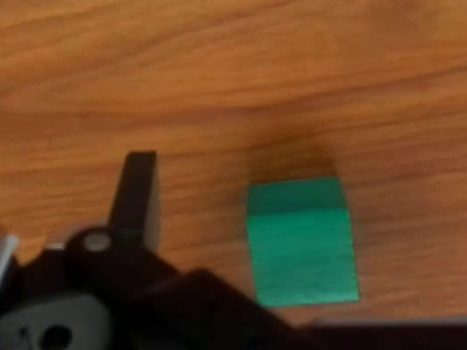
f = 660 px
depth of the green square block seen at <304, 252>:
191 mm
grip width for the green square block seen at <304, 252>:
30 mm
